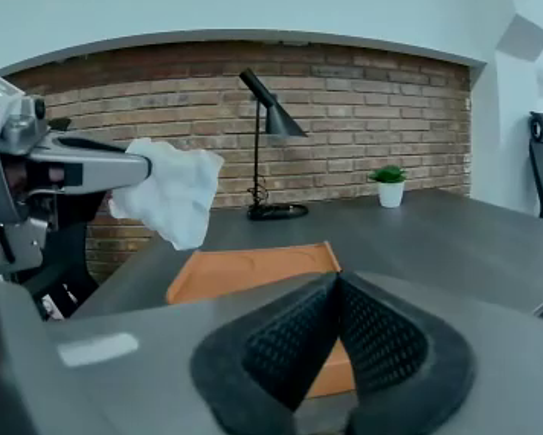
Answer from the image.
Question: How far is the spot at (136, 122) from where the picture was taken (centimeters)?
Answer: 89.1 cm

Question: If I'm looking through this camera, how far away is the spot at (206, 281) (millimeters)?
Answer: 369 mm

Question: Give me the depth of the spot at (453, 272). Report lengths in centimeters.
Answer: 38.0 cm

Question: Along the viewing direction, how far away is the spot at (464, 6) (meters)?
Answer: 0.547 m

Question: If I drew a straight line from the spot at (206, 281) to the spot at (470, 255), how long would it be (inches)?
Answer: 21.2 in

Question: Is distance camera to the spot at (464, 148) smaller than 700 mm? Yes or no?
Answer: No

